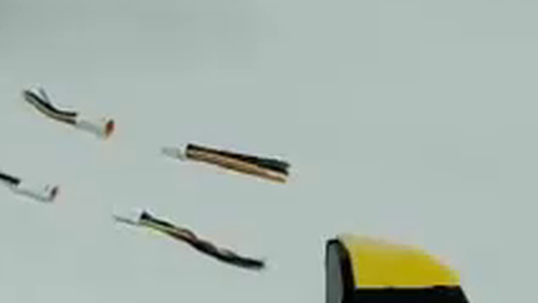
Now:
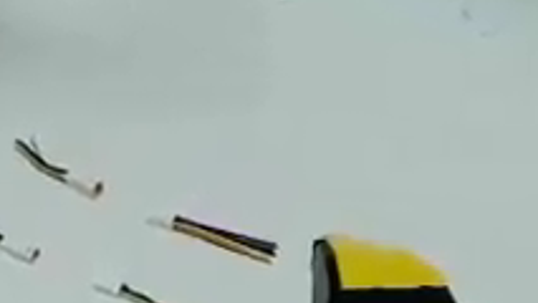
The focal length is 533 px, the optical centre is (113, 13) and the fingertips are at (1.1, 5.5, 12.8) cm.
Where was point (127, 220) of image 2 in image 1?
[141, 152]
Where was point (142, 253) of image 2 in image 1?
[158, 182]
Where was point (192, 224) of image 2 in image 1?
[204, 150]
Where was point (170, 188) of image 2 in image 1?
[178, 120]
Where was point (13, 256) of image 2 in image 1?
[30, 196]
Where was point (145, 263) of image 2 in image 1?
[161, 191]
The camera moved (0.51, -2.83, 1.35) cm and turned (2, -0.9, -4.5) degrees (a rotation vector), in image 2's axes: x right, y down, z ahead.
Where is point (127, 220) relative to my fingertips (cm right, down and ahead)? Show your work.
Same point in image 1: (141, 152)
Lens distortion: too large to triangulate
Estimated depth ~ 33.1 cm
Right of the camera ~ 0.9 cm
Down from the camera ~ 13.7 cm
From the fingertips = (right, down, depth) - fingertips = (0.9, 13.7, 33.1) - (1.1, 5.5, 12.8) = (-0.2, 8.2, 20.3) cm
Between the fingers? no
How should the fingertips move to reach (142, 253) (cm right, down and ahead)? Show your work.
Same point in image 1: (158, 182)
Lens distortion: too large to triangulate
Estimated depth ~ 30.4 cm
Right of the camera ~ 1.8 cm
Down from the camera ~ 14.8 cm
From the fingertips = (right, down, depth) - fingertips = (1.8, 14.8, 30.4) - (1.1, 5.5, 12.8) = (0.7, 9.3, 17.6) cm
Between the fingers? no
